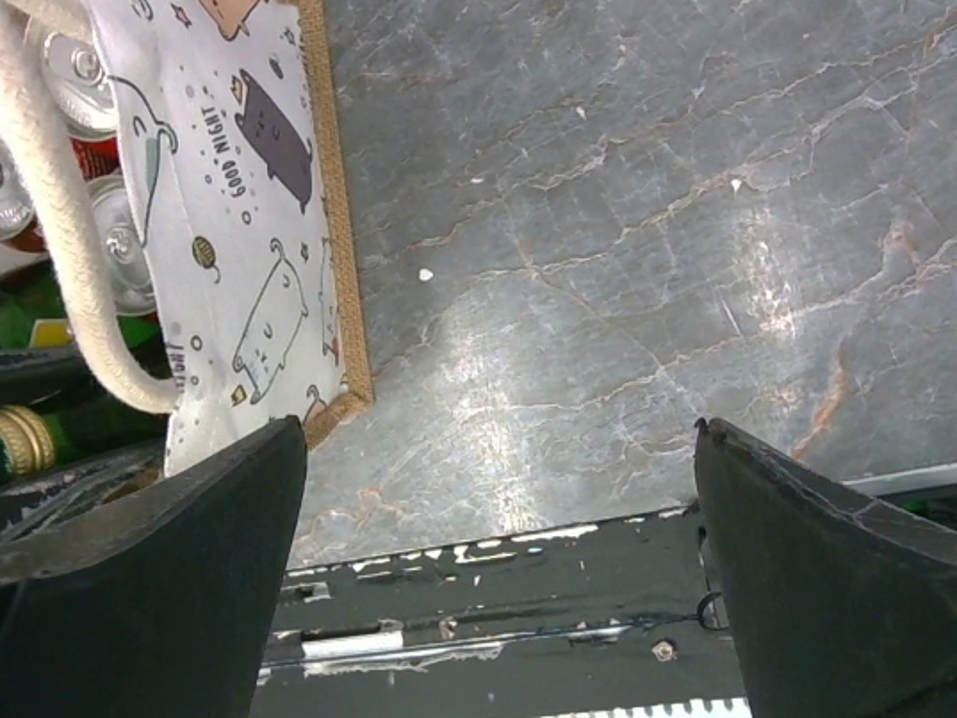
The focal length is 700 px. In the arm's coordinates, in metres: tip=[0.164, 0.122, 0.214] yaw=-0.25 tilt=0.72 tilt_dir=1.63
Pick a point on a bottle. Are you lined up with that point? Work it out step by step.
Bottle: at (13, 442)
Going straight down, the gripper lands at: (605, 314)
Offset right in the picture ~ -0.164 m
Offset up in the picture ~ -0.022 m
Picture right, in the arm's axes = (cos(yaw), sin(yaw)) = (cos(-0.25), sin(-0.25)) = (0.969, -0.247)
Picture up, in the arm's axes = (-sin(yaw), cos(yaw)) = (0.247, 0.969)
Move = offset right * picture right + offset up * picture up = -0.164 * (0.969, -0.247) + (-0.022) * (0.247, 0.969) = (-0.164, 0.019) m
New position = tip + move = (0.164, 0.122) + (-0.164, 0.019) = (0.000, 0.141) m
Length of the move = sqrt((-0.164)**2 + 0.019**2) = 0.165 m
Lined up (within 0.02 m)? 0.165 >= 0.02, so no
